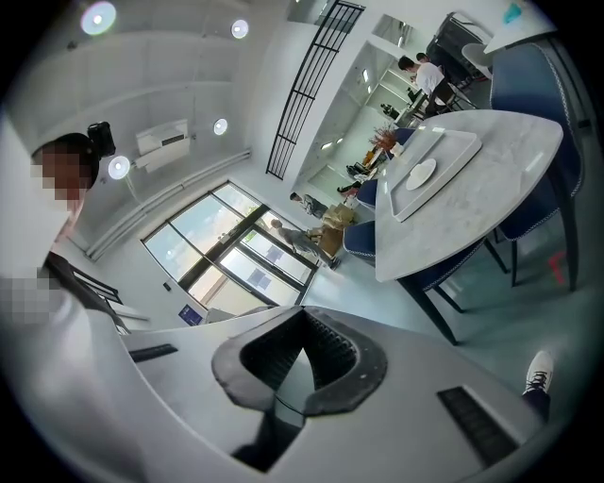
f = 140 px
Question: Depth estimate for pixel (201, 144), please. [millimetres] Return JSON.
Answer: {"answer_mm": 3450}

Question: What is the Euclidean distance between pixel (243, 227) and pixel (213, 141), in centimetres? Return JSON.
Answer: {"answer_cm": 314.1}

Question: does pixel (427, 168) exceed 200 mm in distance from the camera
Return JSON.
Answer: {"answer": true}

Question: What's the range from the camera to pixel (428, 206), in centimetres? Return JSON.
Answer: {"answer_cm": 33.7}

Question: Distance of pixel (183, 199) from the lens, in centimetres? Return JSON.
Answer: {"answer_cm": 335.0}

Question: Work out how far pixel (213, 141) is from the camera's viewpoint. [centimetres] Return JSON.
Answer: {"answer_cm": 372.1}

